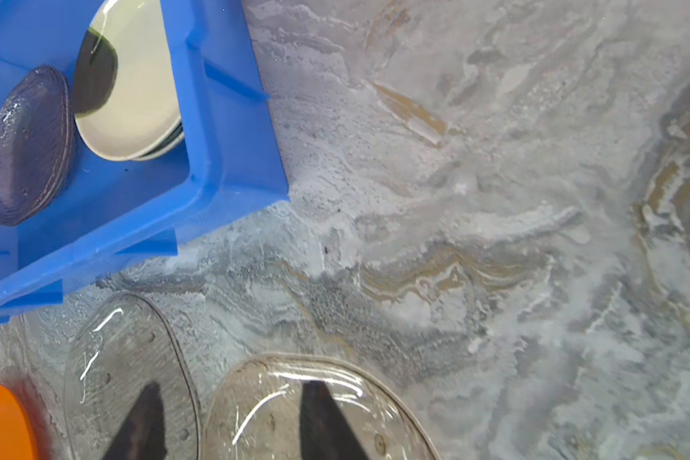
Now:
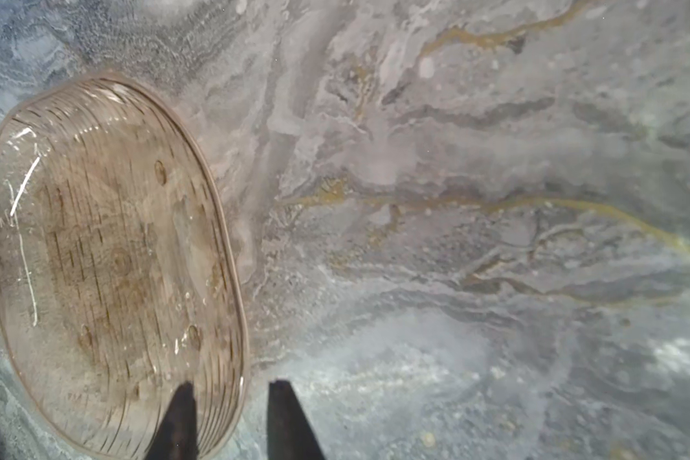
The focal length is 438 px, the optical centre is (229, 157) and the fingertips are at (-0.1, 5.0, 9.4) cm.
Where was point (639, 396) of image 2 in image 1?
out of view
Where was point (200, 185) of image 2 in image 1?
out of view
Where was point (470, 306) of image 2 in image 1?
out of view
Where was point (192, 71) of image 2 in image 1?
[421, 376]
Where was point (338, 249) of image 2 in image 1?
out of view
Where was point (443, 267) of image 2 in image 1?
out of view
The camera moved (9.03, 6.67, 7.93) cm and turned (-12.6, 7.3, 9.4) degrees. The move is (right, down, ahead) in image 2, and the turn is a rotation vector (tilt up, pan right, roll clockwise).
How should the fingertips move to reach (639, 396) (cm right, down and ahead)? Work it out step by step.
Match in image 1: out of view, so can't triangulate
Estimated depth: about 10.5 cm
Right of the camera: about 9.9 cm
Down from the camera: about 5.4 cm
Offset = (right, down, depth) - fingertips = (9.9, 5.4, 10.5) - (-0.1, 5.0, 9.4) = (10.0, 0.4, 1.1) cm
If I closed now, would that point be between the fingertips? no
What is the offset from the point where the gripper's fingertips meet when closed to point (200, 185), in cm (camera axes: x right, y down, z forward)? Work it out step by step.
Match in image 1: out of view, so can't triangulate
Estimated depth: about 16.6 cm
Right of the camera = (x - centre x) * depth / focal length = (200 - 229) * 16.6 / 438 = -1.1 cm
Down from the camera = (y - centre y) * depth / focal length = (185 - 157) * 16.6 / 438 = 1.1 cm
Offset = (right, down, depth) - fingertips = (-1.1, 1.1, 16.6) - (-0.1, 5.0, 9.4) = (-1.0, -3.9, 7.2) cm
If I closed now, would that point be between the fingertips? no
